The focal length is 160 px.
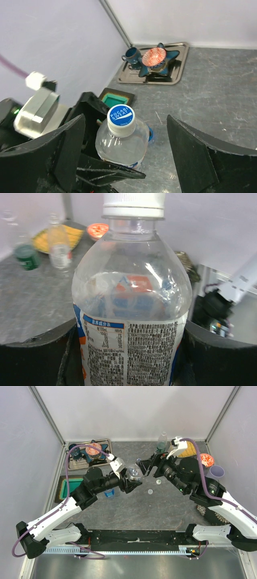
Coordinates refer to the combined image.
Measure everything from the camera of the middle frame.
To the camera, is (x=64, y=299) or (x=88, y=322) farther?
(x=64, y=299)

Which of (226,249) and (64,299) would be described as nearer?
(64,299)

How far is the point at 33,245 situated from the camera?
48.5 centimetres

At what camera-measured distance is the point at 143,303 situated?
6.9 cm

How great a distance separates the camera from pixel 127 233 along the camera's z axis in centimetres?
7.9

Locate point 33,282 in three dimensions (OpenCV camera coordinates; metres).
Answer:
(-0.337, -0.026, 0.541)

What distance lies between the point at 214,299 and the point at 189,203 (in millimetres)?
391

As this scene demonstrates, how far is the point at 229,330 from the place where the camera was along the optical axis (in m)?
0.539

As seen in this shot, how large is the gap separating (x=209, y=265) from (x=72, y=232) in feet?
2.158

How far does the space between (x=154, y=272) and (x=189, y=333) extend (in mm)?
39

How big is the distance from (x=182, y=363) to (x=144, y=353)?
0.034 metres

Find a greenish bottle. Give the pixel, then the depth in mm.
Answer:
[26, 258], 474 mm

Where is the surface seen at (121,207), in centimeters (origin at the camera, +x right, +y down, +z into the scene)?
(-0.4, -3.9, 7.3)

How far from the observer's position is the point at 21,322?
1.473ft

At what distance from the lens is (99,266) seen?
77 millimetres

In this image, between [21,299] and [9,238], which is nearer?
[9,238]

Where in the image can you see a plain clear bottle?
[59,249]

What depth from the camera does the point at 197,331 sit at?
0.284 feet

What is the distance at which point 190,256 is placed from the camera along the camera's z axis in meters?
0.746
